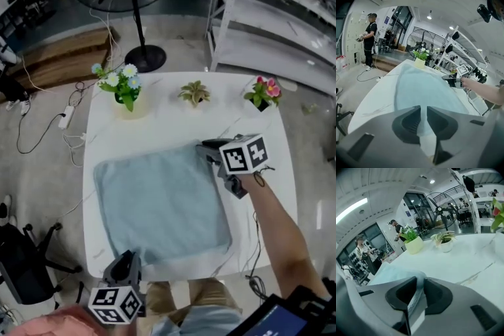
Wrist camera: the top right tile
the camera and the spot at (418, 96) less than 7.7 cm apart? No
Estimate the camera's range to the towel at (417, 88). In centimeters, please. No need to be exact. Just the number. 19
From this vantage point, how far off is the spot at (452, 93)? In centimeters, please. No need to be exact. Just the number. 24
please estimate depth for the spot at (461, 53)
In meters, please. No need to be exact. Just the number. 1.07
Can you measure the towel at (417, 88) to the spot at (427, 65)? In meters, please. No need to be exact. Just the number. 2.76
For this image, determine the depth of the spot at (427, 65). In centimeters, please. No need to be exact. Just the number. 269
